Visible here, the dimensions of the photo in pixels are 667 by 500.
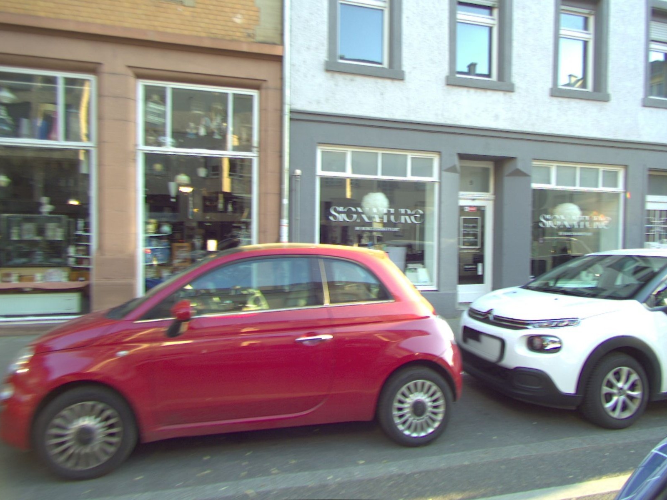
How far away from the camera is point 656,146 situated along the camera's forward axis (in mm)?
8940

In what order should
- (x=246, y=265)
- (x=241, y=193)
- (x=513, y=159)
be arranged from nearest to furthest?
(x=246, y=265), (x=241, y=193), (x=513, y=159)

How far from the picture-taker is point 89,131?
21.1ft

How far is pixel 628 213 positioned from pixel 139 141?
975cm

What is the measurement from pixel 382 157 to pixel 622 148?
531 cm

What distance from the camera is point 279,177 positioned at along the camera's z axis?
7030 mm

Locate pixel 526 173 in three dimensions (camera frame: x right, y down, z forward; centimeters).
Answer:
(385, -147, 826)

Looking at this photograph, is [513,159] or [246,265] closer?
[246,265]

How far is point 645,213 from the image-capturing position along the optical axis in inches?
351

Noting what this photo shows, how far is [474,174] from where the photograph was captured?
8590mm

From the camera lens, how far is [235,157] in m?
7.37

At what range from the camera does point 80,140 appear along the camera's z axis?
6555 mm

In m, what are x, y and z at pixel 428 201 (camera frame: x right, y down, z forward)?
(1.90, -0.95, 8.27)

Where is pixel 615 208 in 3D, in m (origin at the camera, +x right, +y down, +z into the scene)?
(6.25, -0.89, 9.17)

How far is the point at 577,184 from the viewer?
8.57 m

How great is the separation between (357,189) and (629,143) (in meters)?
6.90

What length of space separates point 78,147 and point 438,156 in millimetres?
6113

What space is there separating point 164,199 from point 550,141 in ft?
47.3

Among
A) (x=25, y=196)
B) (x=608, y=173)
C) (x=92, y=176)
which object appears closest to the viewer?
(x=92, y=176)

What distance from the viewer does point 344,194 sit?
505 inches

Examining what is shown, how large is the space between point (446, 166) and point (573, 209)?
3.19 m

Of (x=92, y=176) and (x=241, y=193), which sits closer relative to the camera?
(x=92, y=176)

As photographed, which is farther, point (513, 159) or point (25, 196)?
point (25, 196)
